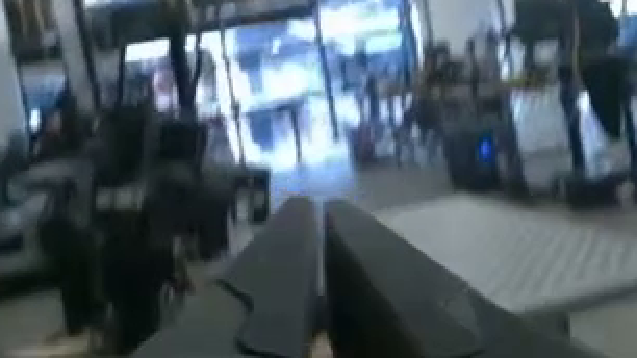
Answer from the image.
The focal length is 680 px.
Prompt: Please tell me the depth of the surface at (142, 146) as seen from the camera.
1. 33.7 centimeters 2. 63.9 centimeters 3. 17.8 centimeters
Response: 2

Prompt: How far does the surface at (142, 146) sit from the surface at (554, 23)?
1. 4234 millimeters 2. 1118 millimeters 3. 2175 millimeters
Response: 1

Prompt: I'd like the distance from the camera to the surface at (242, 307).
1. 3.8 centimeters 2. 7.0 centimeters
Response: 2

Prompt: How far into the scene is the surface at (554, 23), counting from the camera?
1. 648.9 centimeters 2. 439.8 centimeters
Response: 2

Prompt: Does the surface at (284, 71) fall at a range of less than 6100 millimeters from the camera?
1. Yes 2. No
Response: 1

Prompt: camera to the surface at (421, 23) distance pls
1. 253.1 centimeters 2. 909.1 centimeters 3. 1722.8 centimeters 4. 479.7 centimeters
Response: 4

